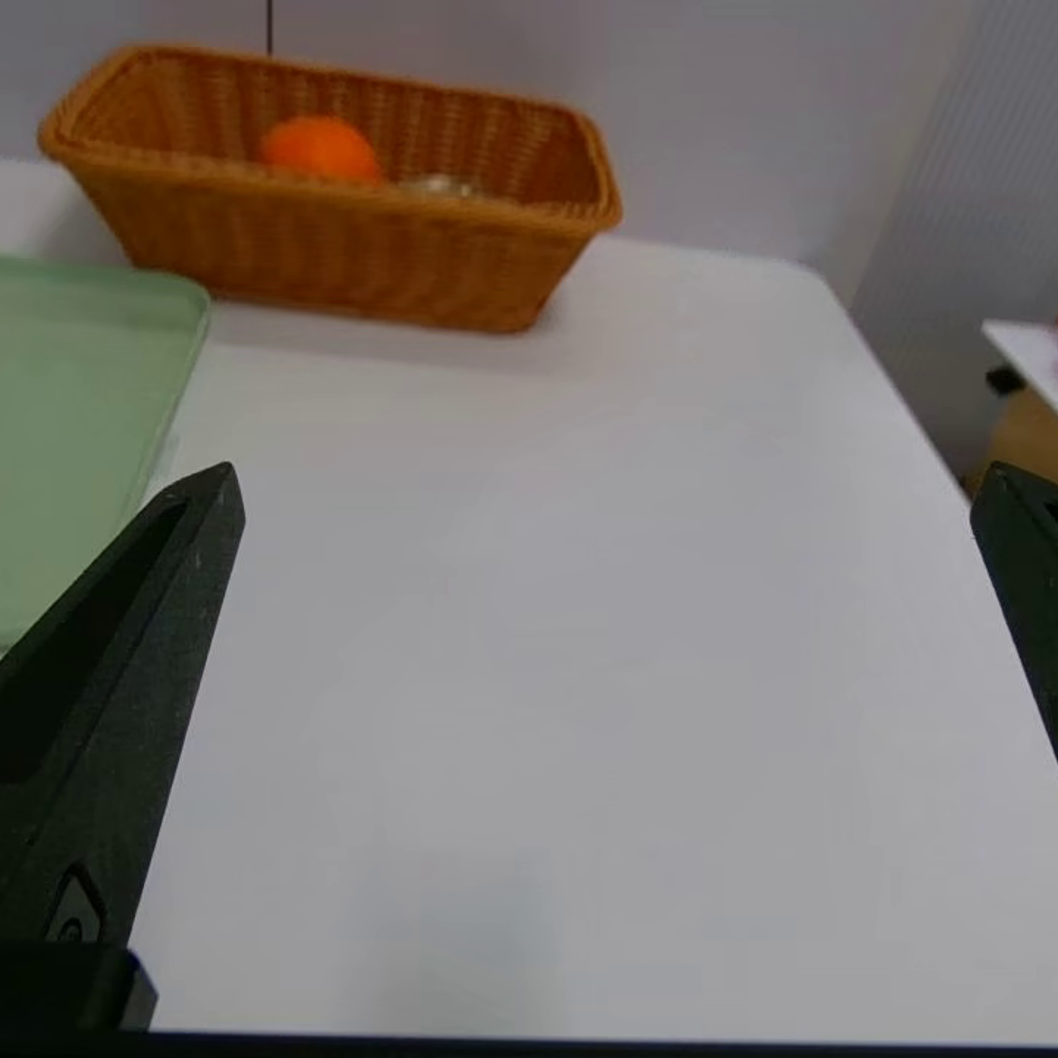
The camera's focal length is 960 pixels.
I need the length of the orange wicker basket. [centimetres] Roughly 26.6 centimetres at its longest.
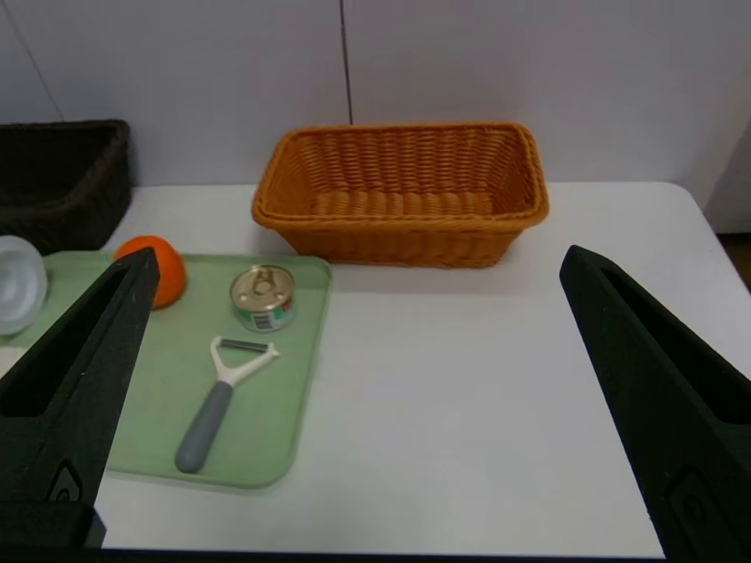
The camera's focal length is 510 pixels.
I need the length of the basket at column 420, row 194. [centimetres] Roughly 28.7 centimetres at its longest.
